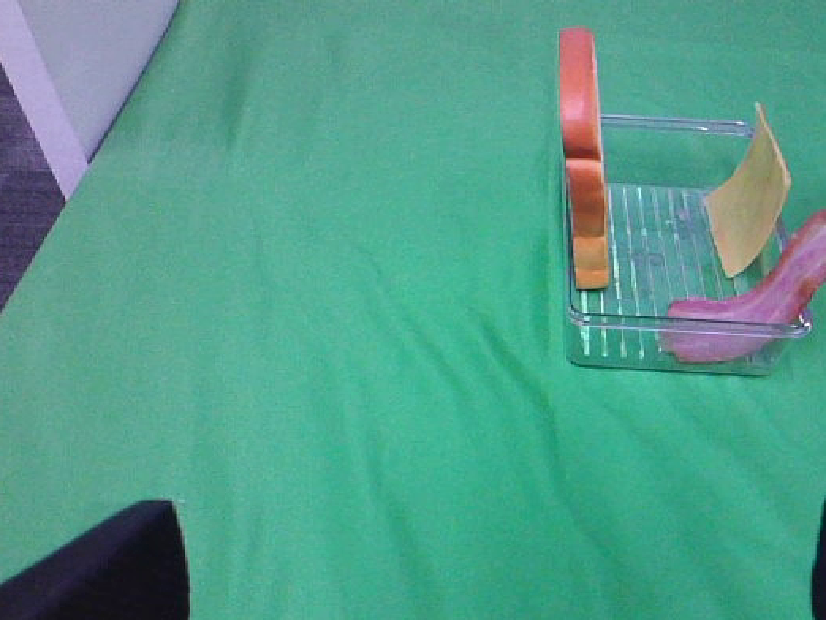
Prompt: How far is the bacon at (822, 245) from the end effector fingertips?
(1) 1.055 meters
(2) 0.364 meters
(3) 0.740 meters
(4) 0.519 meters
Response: (2) 0.364 meters

